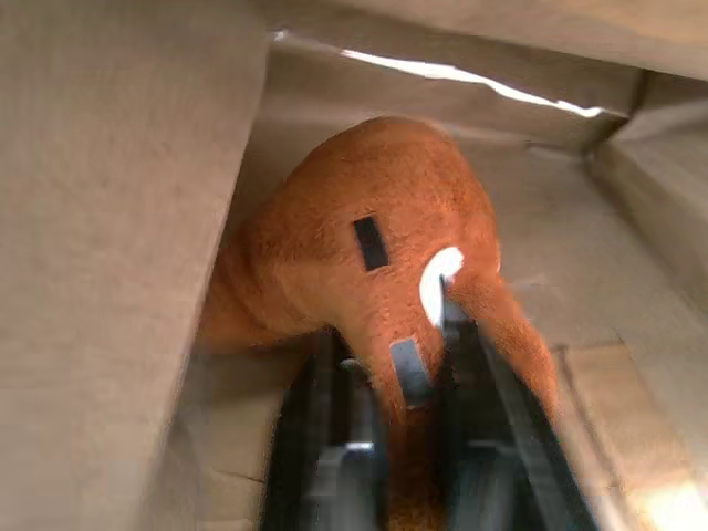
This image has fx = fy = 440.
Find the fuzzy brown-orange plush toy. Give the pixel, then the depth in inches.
(x=365, y=242), 3.3 in
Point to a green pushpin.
I can't see the green pushpin here.
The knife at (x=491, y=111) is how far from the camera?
There isn't a knife in this view.
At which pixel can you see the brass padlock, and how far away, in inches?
This image doesn't seem to have a brass padlock in it.
